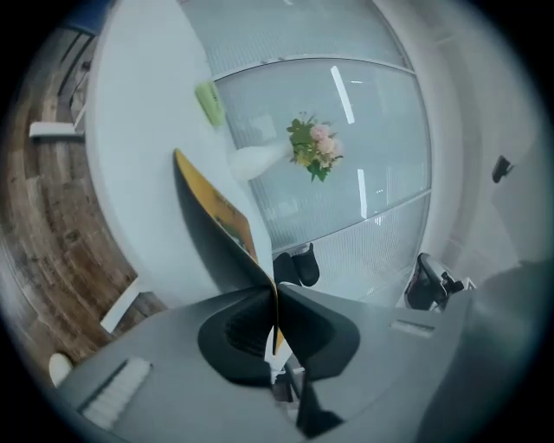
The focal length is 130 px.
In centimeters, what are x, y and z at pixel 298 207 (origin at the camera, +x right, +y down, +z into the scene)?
(12.0, -7.6, 75.6)

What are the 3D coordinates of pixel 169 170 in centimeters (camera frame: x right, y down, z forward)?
(-12.7, -5.9, 12.1)

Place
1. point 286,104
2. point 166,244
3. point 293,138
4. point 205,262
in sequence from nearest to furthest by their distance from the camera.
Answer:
1. point 166,244
2. point 205,262
3. point 293,138
4. point 286,104

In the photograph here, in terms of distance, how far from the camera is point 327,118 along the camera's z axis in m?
0.575

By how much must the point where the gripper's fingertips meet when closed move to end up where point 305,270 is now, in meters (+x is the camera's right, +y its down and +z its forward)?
(0.164, 0.264, 0.673)

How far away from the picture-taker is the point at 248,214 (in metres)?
0.452

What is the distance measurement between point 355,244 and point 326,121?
87.1 cm

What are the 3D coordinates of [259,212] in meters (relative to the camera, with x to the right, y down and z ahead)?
(-0.104, -0.044, 0.721)

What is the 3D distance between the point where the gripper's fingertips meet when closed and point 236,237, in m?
0.177

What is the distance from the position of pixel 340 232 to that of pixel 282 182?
0.533 metres

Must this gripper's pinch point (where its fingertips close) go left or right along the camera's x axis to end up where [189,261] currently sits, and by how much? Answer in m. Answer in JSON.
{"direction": "left", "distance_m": 0.102}

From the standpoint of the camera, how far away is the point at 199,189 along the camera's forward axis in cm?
16.8

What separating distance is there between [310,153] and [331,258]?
0.845 metres

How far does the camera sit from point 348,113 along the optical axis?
565 mm

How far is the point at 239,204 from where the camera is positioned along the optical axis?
0.367m

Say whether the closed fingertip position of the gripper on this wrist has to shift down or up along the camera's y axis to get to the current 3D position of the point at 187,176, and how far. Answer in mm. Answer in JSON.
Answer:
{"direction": "up", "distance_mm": 109}

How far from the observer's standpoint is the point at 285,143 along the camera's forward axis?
1.194 ft

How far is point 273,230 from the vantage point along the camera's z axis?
796mm

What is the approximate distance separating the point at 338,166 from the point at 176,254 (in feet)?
2.652

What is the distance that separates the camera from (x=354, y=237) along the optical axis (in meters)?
0.895

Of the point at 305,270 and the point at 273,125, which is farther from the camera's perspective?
the point at 305,270

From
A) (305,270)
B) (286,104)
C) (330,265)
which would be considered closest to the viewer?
(286,104)

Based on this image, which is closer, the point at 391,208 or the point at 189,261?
the point at 189,261

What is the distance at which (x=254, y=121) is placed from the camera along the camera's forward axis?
55.2 cm

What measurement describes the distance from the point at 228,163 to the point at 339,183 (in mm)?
637

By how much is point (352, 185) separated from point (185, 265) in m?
0.881

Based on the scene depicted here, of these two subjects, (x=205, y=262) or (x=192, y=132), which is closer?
(x=205, y=262)
